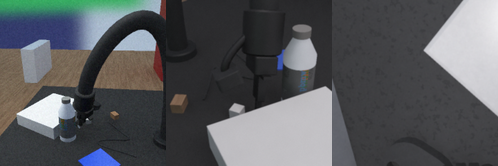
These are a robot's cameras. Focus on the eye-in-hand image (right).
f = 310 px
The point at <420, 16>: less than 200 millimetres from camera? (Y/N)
Y
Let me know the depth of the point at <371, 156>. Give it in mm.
89 millimetres
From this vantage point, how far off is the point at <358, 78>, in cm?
8.4 centimetres
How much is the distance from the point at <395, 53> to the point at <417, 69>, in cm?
0.7 centimetres
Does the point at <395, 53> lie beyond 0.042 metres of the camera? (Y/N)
Y
